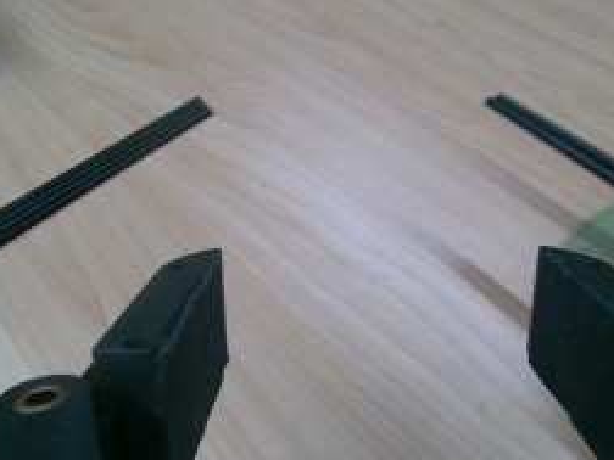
Which is at less depth: the point at (466, 351) or the point at (305, 98)?
The point at (466, 351)
depth of the point at (529, 295)
251 millimetres
How far away does the point at (18, 356) sit from the point where this was shot?
260 millimetres
How far is the point at (91, 147) from me, looking through this camera?
338 millimetres
